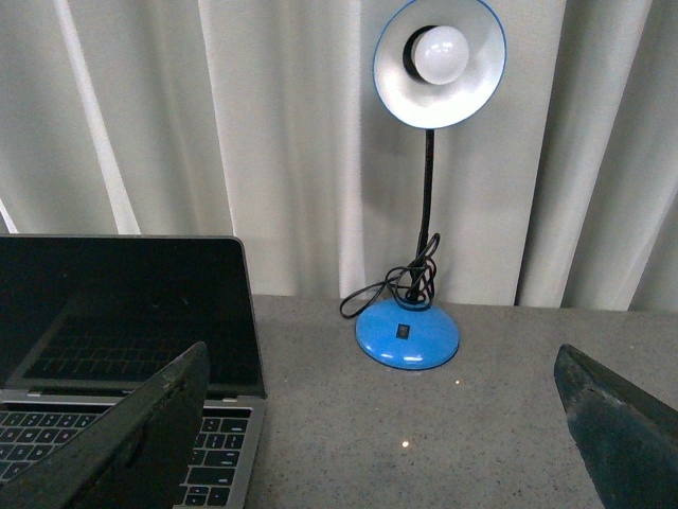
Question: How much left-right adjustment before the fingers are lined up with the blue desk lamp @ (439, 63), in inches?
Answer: right: 3.1 inches

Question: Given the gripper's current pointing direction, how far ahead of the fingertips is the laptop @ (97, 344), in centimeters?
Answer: 25.0 centimeters

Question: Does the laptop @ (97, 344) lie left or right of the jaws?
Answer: left

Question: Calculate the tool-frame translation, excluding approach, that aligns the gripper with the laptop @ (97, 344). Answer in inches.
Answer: left: 10.0 inches; down: 8.6 inches

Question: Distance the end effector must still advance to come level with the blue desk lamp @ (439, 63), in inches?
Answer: 13.1 inches

